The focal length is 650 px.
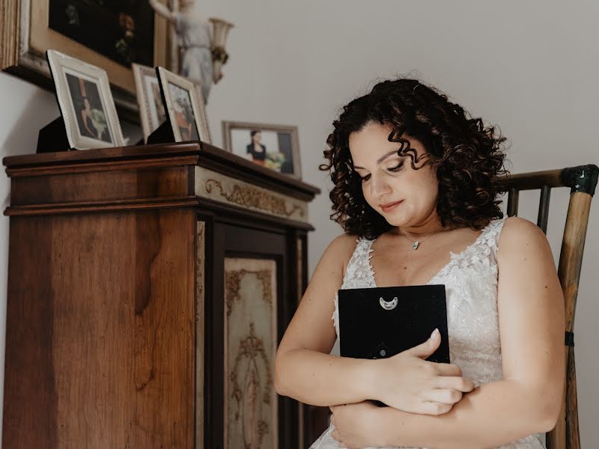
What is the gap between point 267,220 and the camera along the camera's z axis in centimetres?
184

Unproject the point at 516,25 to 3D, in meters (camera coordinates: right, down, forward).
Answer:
(0.86, -0.79, 2.60)

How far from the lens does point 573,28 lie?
2491 millimetres

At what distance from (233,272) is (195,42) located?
0.79m

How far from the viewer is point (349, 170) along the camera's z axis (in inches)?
55.9

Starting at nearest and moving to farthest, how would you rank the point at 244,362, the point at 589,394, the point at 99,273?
the point at 99,273 → the point at 244,362 → the point at 589,394

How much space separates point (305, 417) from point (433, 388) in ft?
3.67

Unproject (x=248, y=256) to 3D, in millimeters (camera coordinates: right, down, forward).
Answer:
(-137, 86, 1768)

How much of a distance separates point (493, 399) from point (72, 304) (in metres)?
0.94

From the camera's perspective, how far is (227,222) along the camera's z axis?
5.27 ft

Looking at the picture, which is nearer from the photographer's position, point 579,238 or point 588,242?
point 579,238

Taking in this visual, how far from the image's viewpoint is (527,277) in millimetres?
1121

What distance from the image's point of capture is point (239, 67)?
116 inches

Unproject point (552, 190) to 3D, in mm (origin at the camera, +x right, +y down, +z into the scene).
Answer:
(992, -134, 2571)

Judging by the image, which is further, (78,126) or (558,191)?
(558,191)

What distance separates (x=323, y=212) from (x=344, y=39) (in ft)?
2.58

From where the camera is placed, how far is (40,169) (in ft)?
5.00

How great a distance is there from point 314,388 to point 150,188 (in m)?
0.59

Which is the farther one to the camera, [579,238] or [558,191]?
[558,191]

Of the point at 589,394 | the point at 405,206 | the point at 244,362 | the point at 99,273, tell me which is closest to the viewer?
the point at 405,206

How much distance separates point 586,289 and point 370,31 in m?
1.40

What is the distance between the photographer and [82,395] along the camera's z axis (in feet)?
4.74

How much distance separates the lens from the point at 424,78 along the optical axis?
2.79m
